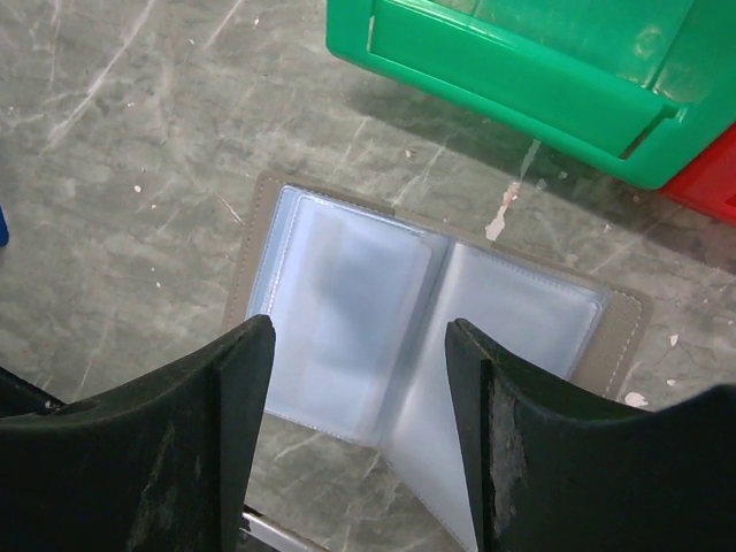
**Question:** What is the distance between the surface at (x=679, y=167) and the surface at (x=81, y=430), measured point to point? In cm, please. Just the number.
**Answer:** 15.8

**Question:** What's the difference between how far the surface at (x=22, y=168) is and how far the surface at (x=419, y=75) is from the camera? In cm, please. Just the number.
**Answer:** 6.3

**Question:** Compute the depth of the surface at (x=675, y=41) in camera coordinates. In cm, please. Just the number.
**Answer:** 16.2

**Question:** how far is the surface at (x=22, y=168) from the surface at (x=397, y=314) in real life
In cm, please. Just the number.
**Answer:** 18.9

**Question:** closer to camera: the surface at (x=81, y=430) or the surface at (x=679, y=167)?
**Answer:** surface at (x=81, y=430)

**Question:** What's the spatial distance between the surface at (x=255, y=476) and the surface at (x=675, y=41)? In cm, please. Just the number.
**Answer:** 25.2

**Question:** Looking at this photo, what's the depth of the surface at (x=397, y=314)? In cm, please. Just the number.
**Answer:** 19.1

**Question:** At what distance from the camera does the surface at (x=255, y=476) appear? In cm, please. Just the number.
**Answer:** 21.7

